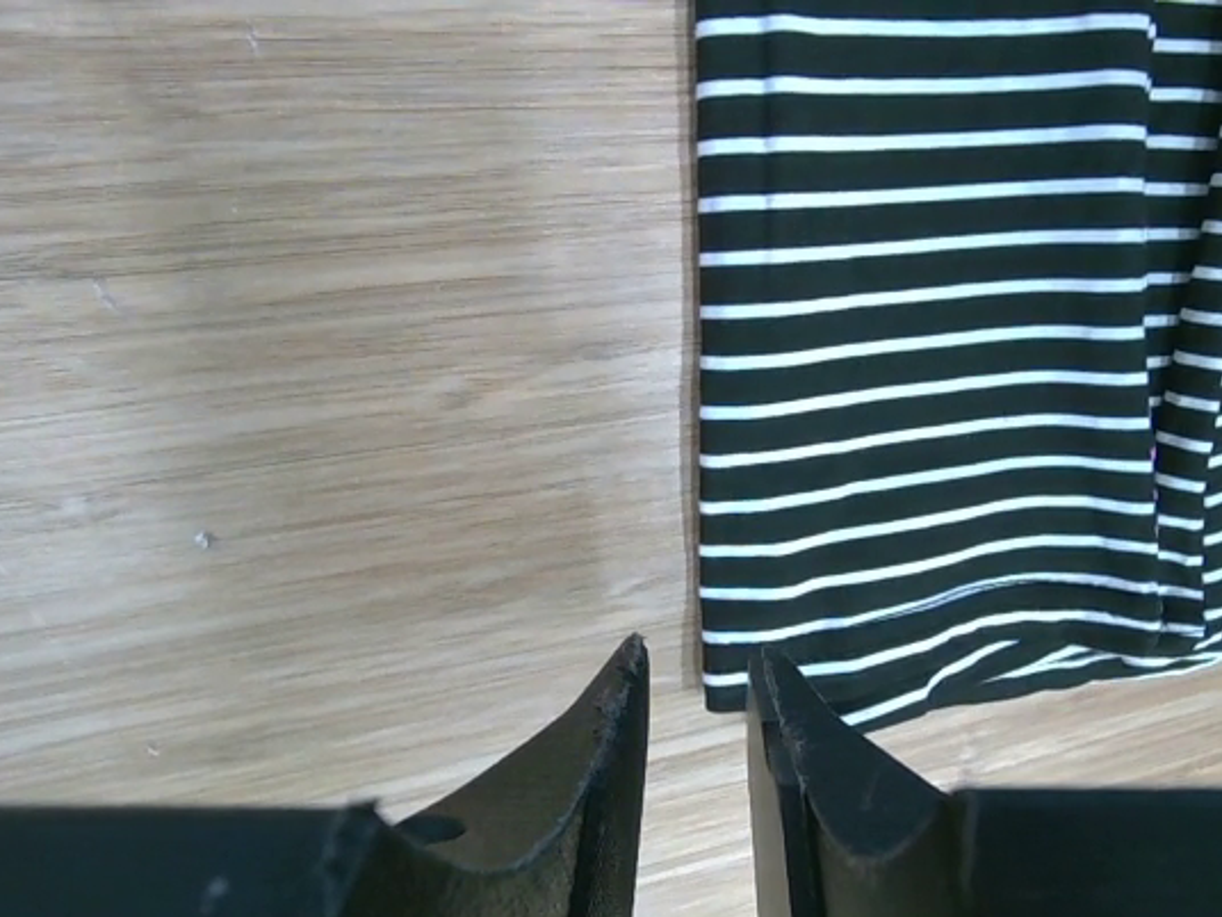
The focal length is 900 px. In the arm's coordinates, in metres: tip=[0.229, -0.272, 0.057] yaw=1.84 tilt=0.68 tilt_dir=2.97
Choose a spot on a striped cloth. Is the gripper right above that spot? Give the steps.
Striped cloth: pixel (1077, 283)
Where the gripper would land: (636, 584)
Error right in the image ≈ 0.097 m
Error up in the image ≈ 0.062 m
Image right, in the arm's axes = (cos(yaw), sin(yaw)) = (cos(1.84), sin(1.84)) = (-0.266, 0.964)
Image up, in the arm's axes = (-sin(yaw), cos(yaw)) = (-0.964, -0.266)
Move = error right * image right + error up * image up = 0.097 * (-0.266, 0.964) + 0.062 * (-0.964, -0.266) = (-0.086, 0.077) m
Target = tip + move = (0.229, -0.272) + (-0.086, 0.077) = (0.143, -0.195) m
Length of the move = sqrt((-0.086)^2 + 0.077^2) = 0.115 m
Lined up (within 0.02 m)? 0.115 >= 0.02, so no
